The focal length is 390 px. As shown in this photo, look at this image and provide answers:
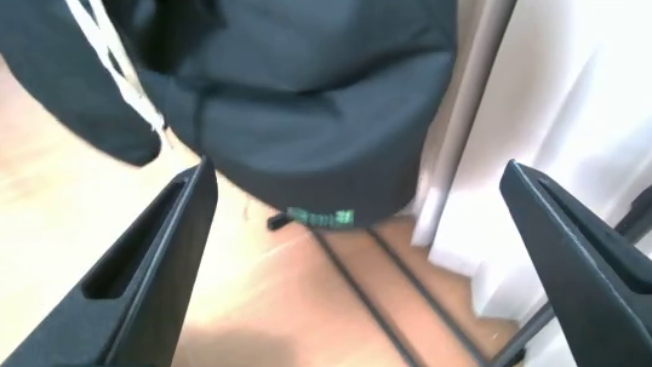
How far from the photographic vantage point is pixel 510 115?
0.738 meters

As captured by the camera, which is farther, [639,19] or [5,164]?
[5,164]

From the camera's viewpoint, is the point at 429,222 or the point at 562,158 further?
the point at 429,222

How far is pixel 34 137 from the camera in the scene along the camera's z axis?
65.23 inches

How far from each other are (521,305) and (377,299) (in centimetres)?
39.9

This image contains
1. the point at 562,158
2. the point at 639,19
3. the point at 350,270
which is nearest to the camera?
the point at 639,19

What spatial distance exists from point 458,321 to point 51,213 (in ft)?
4.681

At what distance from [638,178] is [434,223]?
1.838ft

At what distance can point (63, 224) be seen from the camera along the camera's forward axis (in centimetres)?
135.5

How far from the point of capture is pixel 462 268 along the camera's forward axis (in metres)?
1.147

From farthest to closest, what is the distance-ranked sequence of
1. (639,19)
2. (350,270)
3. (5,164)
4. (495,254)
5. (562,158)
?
1. (5,164)
2. (350,270)
3. (495,254)
4. (562,158)
5. (639,19)

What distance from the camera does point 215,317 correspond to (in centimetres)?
114.6

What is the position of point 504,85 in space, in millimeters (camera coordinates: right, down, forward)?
(326, -179, 706)

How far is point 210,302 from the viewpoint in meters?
1.177

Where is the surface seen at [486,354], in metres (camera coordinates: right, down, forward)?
(0.446, 0.474, 1.054)

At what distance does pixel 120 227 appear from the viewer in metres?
1.354

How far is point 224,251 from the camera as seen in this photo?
4.247 ft

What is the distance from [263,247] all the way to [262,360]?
36.7cm

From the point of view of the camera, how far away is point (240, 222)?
4.507ft

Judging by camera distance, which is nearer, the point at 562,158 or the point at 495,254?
the point at 562,158

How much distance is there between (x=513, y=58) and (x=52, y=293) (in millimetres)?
1380

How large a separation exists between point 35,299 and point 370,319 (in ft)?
3.320

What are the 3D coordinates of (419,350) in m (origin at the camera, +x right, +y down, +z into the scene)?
(0.264, 0.470, 1.073)
